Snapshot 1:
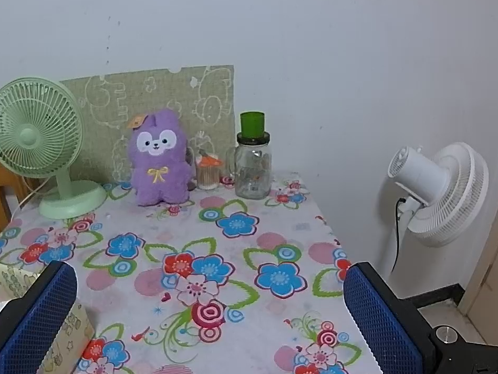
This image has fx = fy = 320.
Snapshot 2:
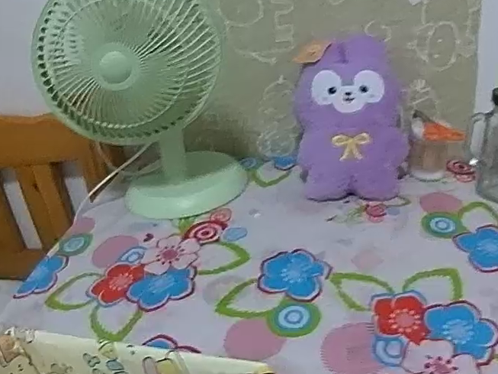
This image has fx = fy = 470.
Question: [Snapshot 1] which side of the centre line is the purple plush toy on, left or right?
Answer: left

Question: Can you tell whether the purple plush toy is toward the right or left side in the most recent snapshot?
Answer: right

